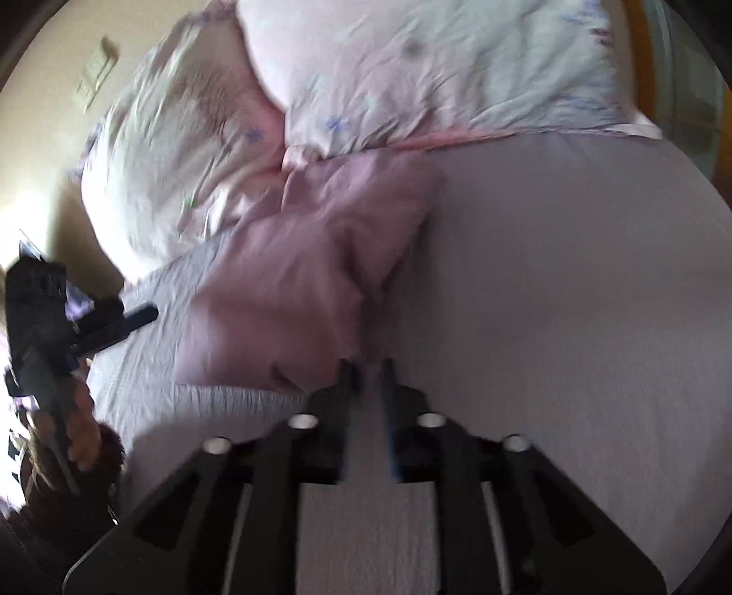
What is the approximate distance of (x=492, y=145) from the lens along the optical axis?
0.251 m

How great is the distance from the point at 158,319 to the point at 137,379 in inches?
3.83

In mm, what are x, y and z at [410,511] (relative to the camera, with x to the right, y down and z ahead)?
(24, 109, 113)

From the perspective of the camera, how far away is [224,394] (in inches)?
8.09

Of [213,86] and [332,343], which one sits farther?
[213,86]

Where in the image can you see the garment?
(298, 284)

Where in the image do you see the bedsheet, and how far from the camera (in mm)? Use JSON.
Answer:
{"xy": [571, 298], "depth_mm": 138}

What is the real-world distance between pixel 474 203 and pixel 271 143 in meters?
0.268

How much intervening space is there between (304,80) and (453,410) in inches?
12.36

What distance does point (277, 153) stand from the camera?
32.7 cm

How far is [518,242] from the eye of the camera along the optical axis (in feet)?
0.577

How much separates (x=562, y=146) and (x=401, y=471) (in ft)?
1.050

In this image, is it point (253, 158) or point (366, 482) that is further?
point (253, 158)

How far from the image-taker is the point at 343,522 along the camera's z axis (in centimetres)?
12.0

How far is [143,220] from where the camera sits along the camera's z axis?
34.7 centimetres

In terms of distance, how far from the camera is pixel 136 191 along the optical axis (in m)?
0.309

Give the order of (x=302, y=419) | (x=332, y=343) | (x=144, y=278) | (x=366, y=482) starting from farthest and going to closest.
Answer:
1. (x=144, y=278)
2. (x=332, y=343)
3. (x=366, y=482)
4. (x=302, y=419)

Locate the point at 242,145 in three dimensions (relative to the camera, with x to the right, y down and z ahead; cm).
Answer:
(-15.9, -20.1, 30.3)

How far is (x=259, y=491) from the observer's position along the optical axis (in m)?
0.057
